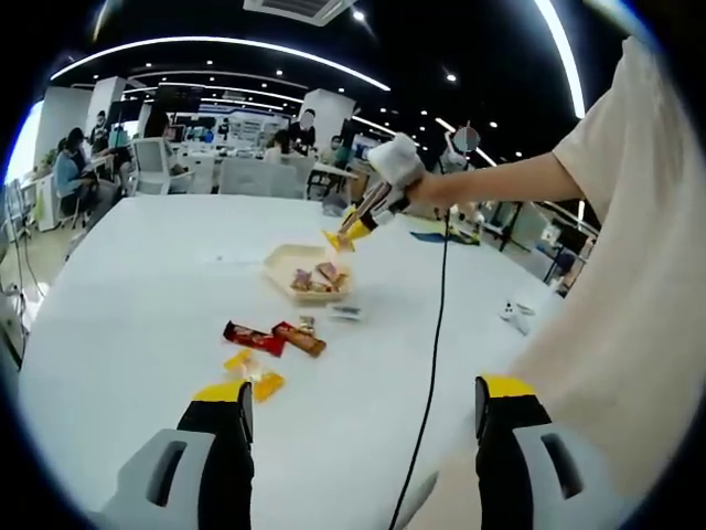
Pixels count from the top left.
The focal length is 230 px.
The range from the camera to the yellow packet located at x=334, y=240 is 17 inches.
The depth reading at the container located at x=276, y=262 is 20 inches.
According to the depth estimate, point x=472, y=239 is 61 inches from the camera.
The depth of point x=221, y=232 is 23 inches.
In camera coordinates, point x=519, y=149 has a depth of 155 inches.
